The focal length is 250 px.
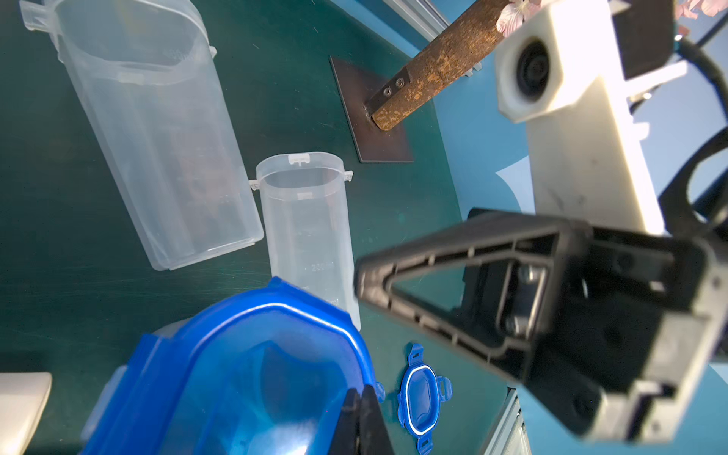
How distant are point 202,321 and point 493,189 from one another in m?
0.573

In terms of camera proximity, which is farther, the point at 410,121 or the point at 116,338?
the point at 410,121

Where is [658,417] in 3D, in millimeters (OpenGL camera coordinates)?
(98, -51, -82)

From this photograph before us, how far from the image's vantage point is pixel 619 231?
95 mm

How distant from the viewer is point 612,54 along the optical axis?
0.079 metres

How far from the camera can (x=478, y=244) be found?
0.100 meters

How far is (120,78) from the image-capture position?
0.424 ft

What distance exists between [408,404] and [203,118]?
337mm

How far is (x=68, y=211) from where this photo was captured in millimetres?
150

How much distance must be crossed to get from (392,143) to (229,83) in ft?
0.766

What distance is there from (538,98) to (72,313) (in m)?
0.252

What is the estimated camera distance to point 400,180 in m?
0.395

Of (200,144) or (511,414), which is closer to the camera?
(200,144)

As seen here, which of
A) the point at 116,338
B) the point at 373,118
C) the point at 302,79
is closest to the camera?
the point at 116,338

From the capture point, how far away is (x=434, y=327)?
0.339 feet

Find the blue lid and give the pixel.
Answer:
(243, 355)

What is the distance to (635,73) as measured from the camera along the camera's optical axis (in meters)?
0.081

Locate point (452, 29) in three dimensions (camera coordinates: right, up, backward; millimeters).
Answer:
(103, 221, -276)
